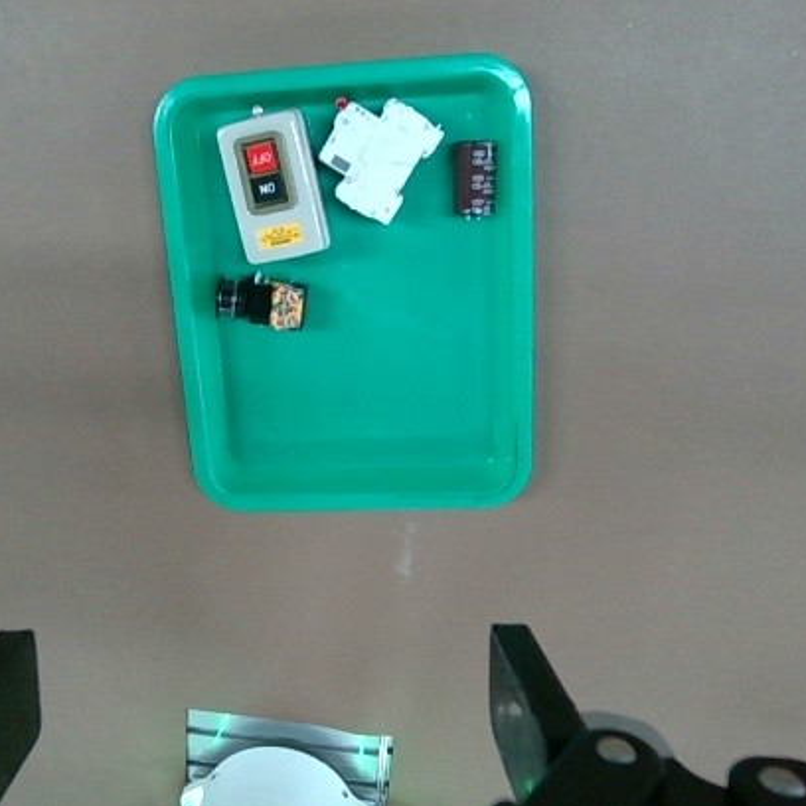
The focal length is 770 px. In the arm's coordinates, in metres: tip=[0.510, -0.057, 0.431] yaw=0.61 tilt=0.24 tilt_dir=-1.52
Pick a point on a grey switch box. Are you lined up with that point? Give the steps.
Grey switch box: pixel (273, 186)
Spot straight below the gripper: (375, 269)
Gap right in the picture ≈ -0.066 m
Gap up in the picture ≈ 0.066 m
Picture right, in the arm's axes = (cos(yaw), sin(yaw)) = (cos(0.61), sin(0.61)) = (0.820, 0.573)
Picture up, in the arm's axes = (-sin(yaw), cos(yaw)) = (-0.573, 0.820)
Move = gap right × picture right + gap up × picture up = -0.066 × (0.820, 0.573) + 0.066 × (-0.573, 0.820) = (-0.092, 0.016) m
Target = tip + move = (0.510, -0.057) + (-0.092, 0.016) = (0.418, -0.041) m
Distance to move = √((-0.092)² + 0.016²) = 0.093 m
Lined up (within 0.02 m)? 0.093 ≥ 0.02, so no
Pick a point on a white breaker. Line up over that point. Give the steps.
White breaker: pixel (386, 161)
Spot straight below the gripper: (375, 269)
Gap right in the picture ≈ 0.010 m
Gap up in the picture ≈ 0.080 m
Picture right, in the arm's axes = (cos(yaw), sin(yaw)) = (cos(0.61), sin(0.61)) = (0.820, 0.573)
Picture up, in the arm's axes = (-sin(yaw), cos(yaw)) = (-0.573, 0.820)
Move = gap right × picture right + gap up × picture up = 0.010 × (0.820, 0.573) + 0.080 × (-0.573, 0.820) = (-0.038, 0.071) m
Target = tip + move = (0.510, -0.057) + (-0.038, 0.071) = (0.472, 0.014) m
Distance to move = √((-0.038)² + 0.071²) = 0.081 m
Already lined up (within 0.02 m)? 0.081 ≥ 0.02, so no
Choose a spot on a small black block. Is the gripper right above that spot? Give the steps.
Small black block: pixel (475, 180)
Spot straight below the gripper: (375, 269)
Gap right in the picture ≈ 0.070 m
Gap up in the picture ≈ 0.066 m
Picture right, in the arm's axes = (cos(yaw), sin(yaw)) = (cos(0.61), sin(0.61)) = (0.820, 0.573)
Picture up, in the arm's axes = (-sin(yaw), cos(yaw)) = (-0.573, 0.820)
Move = gap right × picture right + gap up × picture up = 0.070 × (0.820, 0.573) + 0.066 × (-0.573, 0.820) = (0.020, 0.094) m
Target = tip + move = (0.510, -0.057) + (0.020, 0.094) = (0.530, 0.037) m
Distance to move = √(0.020² + 0.094²) = 0.096 m
Lined up (within 0.02 m)? 0.096 ≥ 0.02, so no
